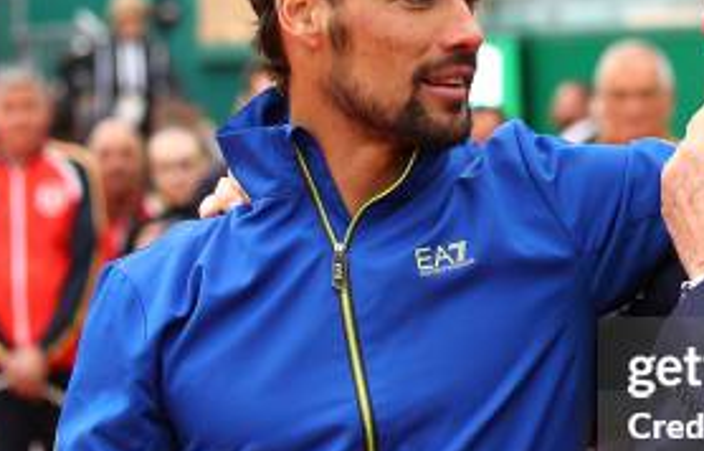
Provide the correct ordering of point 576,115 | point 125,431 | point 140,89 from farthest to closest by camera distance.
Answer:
point 140,89 > point 576,115 > point 125,431

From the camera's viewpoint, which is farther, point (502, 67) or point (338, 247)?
point (502, 67)

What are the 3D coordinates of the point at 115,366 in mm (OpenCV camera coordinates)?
(-305, 181, 6473)

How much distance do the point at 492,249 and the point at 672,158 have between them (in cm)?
32

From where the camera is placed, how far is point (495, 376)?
642 cm

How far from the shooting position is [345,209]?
659cm

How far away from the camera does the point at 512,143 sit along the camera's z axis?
6.86 metres

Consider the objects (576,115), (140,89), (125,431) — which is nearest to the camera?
(125,431)

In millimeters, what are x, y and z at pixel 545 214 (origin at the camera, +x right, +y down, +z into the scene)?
(257, -15, 6656)

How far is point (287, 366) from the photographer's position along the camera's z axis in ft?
21.0

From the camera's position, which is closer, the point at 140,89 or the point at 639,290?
the point at 639,290

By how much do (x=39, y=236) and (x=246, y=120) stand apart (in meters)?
11.7

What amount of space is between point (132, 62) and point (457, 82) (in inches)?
935

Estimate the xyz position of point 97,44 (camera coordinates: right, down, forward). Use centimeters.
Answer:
(-155, -111, 3073)

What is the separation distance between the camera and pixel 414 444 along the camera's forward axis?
6351mm

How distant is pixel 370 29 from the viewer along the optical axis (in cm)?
651

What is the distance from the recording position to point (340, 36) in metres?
6.56

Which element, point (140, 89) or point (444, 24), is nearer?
point (444, 24)

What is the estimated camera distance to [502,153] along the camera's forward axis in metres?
6.81

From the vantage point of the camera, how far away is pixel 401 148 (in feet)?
21.6

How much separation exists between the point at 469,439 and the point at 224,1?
29781mm

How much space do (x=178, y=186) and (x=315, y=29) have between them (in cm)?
1184

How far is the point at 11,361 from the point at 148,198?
262 centimetres
